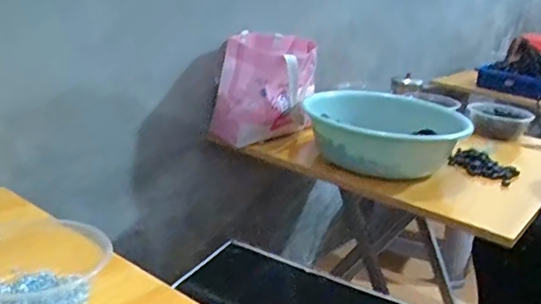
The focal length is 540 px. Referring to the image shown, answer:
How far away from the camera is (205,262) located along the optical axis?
99.2 centimetres

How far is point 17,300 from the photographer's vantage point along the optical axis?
500 millimetres

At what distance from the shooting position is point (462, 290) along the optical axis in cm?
144.3

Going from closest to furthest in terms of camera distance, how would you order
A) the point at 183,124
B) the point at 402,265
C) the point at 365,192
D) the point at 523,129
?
1. the point at 365,192
2. the point at 183,124
3. the point at 523,129
4. the point at 402,265

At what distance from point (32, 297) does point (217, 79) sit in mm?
632

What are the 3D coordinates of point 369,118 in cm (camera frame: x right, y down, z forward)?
(20.4, -7.0, 111.3)

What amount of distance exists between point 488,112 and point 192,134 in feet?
2.275

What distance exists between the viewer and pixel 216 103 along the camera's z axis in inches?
41.73

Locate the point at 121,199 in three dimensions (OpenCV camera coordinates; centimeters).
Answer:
(-26.6, 8.4, 96.2)

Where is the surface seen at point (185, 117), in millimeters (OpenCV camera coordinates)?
(-161, -66, 1029)

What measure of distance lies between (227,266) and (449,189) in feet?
1.472

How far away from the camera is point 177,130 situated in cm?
102.6

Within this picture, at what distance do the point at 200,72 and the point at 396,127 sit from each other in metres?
0.423

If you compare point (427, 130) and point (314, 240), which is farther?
point (314, 240)

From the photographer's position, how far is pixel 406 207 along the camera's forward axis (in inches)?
34.64

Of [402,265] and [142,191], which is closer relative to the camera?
[142,191]

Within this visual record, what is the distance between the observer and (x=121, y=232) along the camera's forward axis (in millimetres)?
976

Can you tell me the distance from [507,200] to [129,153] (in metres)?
0.676

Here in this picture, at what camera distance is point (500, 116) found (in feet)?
4.103

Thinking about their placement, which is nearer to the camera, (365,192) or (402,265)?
(365,192)

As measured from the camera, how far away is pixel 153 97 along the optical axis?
950mm

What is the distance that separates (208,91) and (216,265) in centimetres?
33.1

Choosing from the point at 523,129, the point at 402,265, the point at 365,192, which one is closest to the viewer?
the point at 365,192
